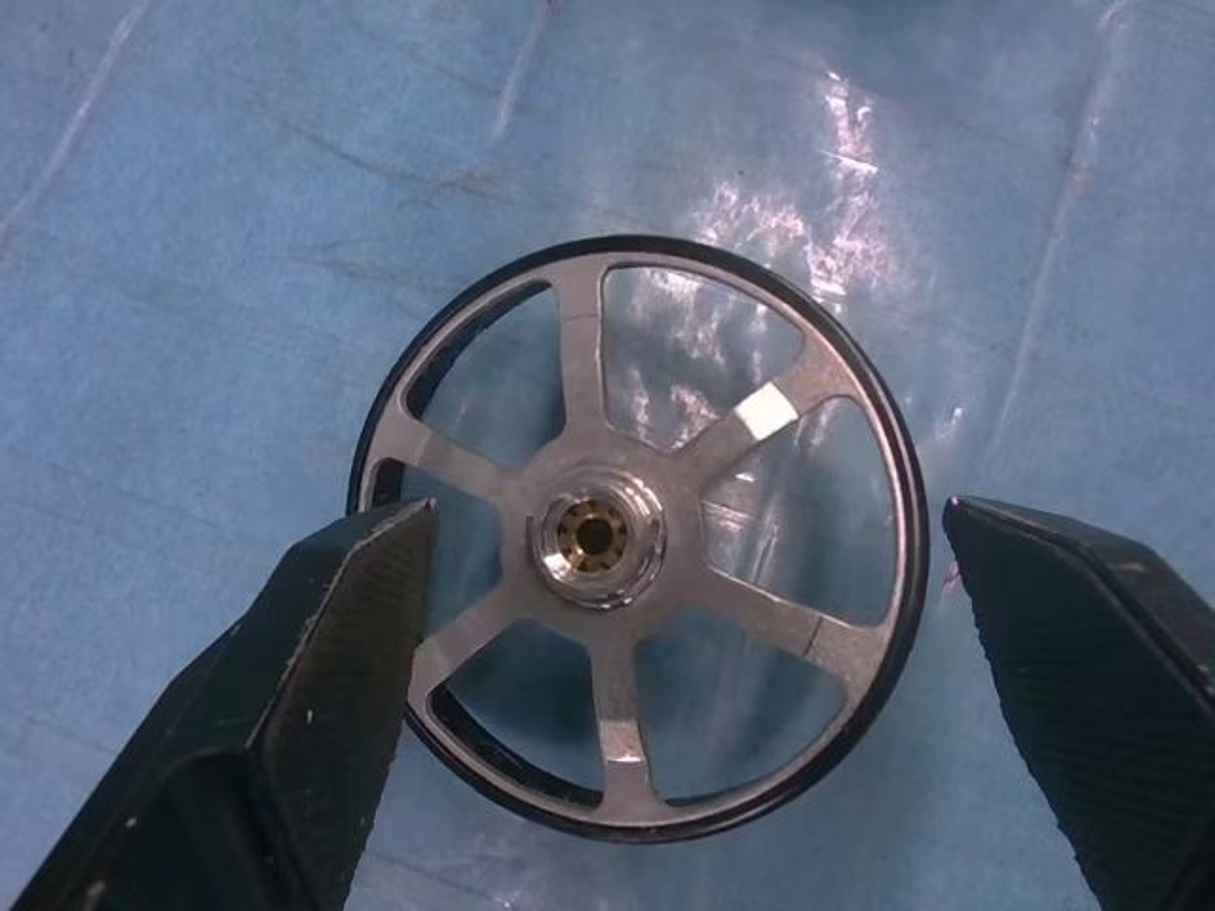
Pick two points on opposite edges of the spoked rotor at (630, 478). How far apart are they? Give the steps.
True size ≈ 8.4 cm
Edges: (563, 244), (730, 824)
Apparent size = √((730 − 563)² + (824 − 244)²) = 604 px
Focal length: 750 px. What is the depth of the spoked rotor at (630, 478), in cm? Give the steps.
Distance = focal length × true size / apparent size = 750 × 8.4 / 604 = 10.4 cm
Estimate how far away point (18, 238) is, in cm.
13.5
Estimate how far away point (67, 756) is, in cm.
12.5
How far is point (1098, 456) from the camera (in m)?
0.13
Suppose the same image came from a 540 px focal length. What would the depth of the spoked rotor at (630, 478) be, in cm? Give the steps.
Distance = focal length × true size / apparent size = 540 × 8.4 / 604 = 7.5 cm
